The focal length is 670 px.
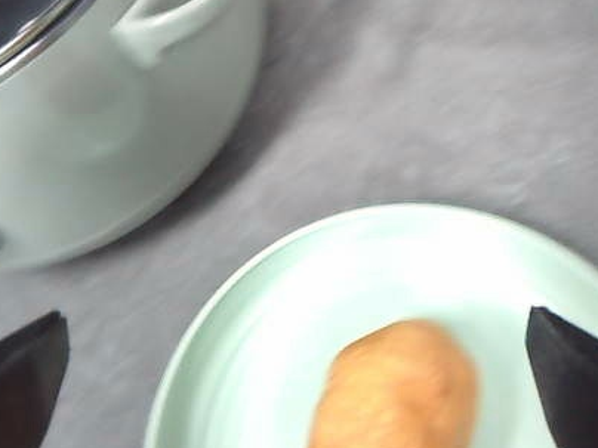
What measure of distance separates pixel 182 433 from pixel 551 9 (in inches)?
10.51

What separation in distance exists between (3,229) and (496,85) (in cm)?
23.4

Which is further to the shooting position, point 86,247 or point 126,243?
point 126,243

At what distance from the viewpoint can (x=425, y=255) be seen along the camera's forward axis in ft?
0.950

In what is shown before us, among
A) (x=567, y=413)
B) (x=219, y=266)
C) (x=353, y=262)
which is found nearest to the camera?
(x=567, y=413)

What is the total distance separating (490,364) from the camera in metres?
0.273

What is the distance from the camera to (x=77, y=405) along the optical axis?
31.4 centimetres

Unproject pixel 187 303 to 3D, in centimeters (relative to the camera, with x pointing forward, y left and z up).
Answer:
(32.1, 5.3, -3.8)

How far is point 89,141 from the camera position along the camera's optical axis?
260mm

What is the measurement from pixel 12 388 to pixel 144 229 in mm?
246

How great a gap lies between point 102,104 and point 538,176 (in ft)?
0.625

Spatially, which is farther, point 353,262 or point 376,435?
point 353,262

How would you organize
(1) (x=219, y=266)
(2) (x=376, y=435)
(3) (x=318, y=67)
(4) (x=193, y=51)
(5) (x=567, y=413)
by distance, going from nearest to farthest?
1. (5) (x=567, y=413)
2. (2) (x=376, y=435)
3. (4) (x=193, y=51)
4. (1) (x=219, y=266)
5. (3) (x=318, y=67)

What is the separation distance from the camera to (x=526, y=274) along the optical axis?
0.272m

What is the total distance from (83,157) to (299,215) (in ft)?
0.352

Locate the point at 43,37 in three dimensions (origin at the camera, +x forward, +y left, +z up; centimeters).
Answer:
(22.2, 8.6, 6.3)

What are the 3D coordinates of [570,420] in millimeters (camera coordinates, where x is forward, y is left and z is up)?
(108, -43, -31)

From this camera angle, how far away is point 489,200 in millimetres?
303

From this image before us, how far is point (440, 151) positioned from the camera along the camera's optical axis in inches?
12.55

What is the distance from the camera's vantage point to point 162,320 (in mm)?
321

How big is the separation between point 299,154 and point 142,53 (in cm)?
11.3

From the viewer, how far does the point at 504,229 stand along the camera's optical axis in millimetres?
270
